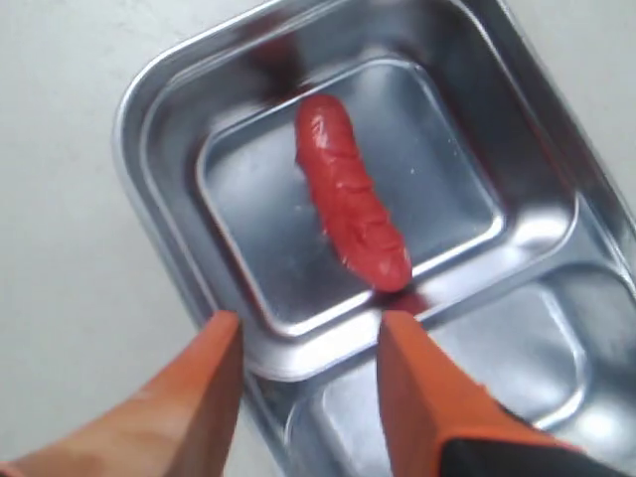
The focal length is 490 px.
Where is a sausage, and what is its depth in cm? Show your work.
Location: (370, 245)
Endpoints: (304, 101), (389, 291)
Apparent size = √((389 − 304)² + (291 − 101)²) = 208 px
True size ≈ 9.1 cm
Distance = focal length × true size ÷ apparent size = 490 × 9.1 ÷ 208 = 21.4 cm
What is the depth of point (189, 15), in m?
0.241
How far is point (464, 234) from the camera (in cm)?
23.0
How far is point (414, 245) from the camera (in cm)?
23.0
